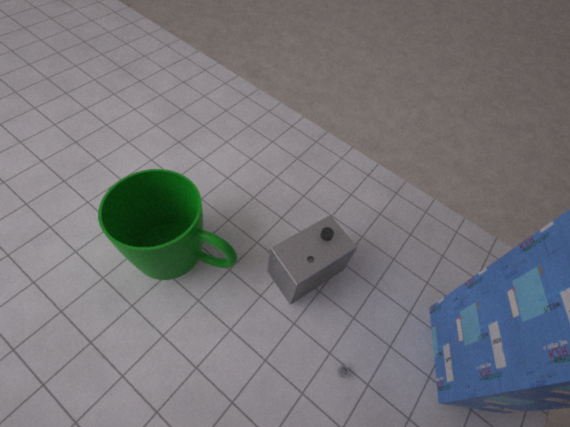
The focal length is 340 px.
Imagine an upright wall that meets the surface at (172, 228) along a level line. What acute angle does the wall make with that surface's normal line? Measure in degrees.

Around 1 deg

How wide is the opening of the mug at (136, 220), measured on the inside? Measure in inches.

Around 3 in

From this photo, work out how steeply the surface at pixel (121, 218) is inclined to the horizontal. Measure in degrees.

Around 85 deg

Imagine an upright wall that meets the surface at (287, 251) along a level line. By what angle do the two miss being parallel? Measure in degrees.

Around 90 deg

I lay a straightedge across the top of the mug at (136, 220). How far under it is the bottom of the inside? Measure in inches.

Around 3 in

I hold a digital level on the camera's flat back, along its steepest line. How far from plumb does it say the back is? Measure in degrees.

Around 57 deg

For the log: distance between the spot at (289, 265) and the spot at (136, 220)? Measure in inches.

Around 7 in

